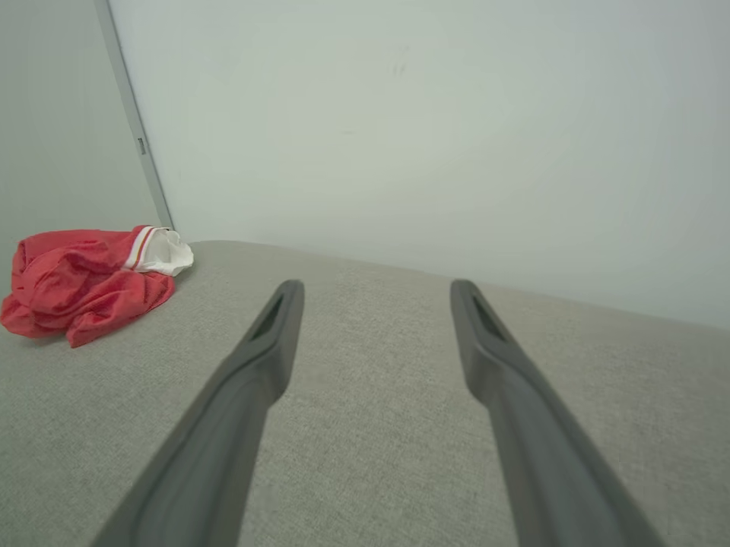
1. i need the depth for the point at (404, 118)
58.7 centimetres
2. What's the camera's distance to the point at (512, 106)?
50.3 centimetres
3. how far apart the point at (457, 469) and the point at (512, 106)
47.3 centimetres
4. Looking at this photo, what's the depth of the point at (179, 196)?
98.4 centimetres
